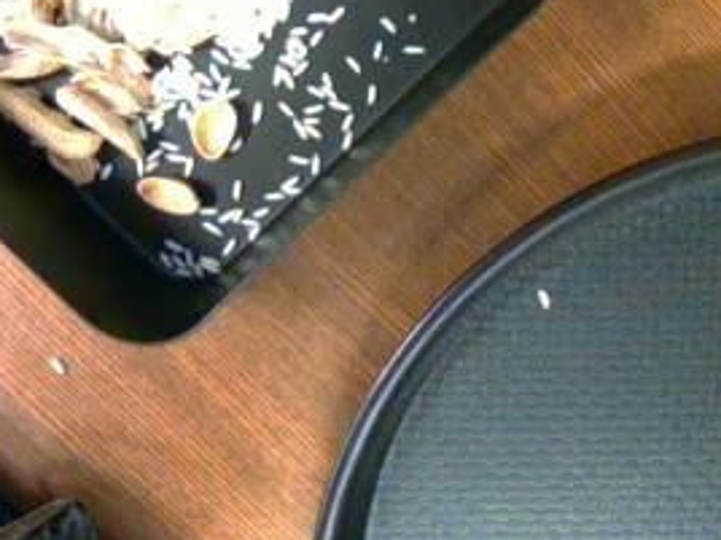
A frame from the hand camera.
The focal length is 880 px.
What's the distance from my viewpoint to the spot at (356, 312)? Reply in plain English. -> It's 318 mm away.
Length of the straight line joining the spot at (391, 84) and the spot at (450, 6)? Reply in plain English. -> Around 32 mm.
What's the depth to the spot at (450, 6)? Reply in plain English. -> It's 284 mm away.
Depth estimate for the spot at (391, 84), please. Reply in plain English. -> Depth: 294 mm.
